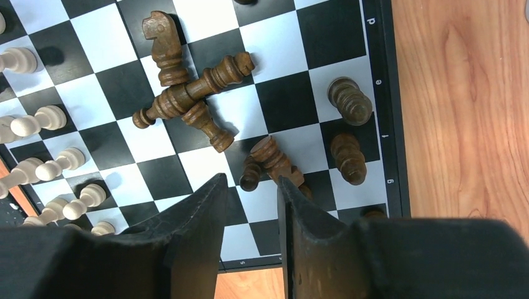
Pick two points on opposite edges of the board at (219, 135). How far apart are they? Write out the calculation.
True size ≈ 24.7 cm
Endpoints: (33, 135), (402, 135)
Apparent size = 402 - 33 = 369 px
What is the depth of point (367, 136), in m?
0.159
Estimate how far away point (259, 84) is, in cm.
15.6
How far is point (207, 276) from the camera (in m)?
0.098
